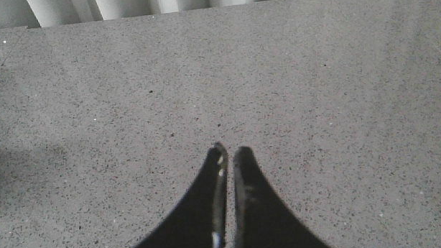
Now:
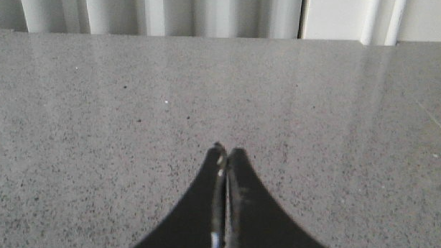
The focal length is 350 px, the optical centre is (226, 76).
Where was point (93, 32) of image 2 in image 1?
[105, 18]
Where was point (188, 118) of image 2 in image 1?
[219, 124]
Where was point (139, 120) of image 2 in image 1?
[172, 133]
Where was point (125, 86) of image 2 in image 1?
[151, 90]
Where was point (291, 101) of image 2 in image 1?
[321, 87]
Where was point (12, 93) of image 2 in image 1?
[46, 115]
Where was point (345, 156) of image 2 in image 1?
[382, 155]
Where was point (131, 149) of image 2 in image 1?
[170, 172]
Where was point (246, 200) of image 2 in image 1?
on the gripper
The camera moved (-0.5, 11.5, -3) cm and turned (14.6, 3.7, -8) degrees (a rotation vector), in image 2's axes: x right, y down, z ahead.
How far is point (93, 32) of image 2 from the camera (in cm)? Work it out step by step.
In image 1: (105, 18)
Lens distortion: small
Corrected for the turn = (105, 18) rotated by (-14.6, -3.7, 8) degrees = (84, 89)
Disparity in y = 89 − 32 = 57 px
Pixels from centre = 89 − 76 = 13 px
Depth = (focal length × move down − pixels from centre × move ahead) / disparity = (350 × 11.5 − 13 × (-3)) / 57 = (4025 − (-39)) / 57 = 4064 / 57 = 71.3 cm
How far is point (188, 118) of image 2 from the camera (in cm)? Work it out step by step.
In image 1: (219, 124)
Lens distortion: small
Corrected for the turn = (219, 124) rotated by (-14.6, -3.7, 8) degrees = (181, 217)
Disparity in y = 217 − 118 = 99 px
Pixels from centre = 217 − 76 = 141 px
Depth = (focal length × move down − pixels from centre × move ahead) / disparity = (350 × 11.5 − 141 × (-3)) / 99 = (4025 − (-423)) / 99 = 4448 / 99 = 44.9 cm
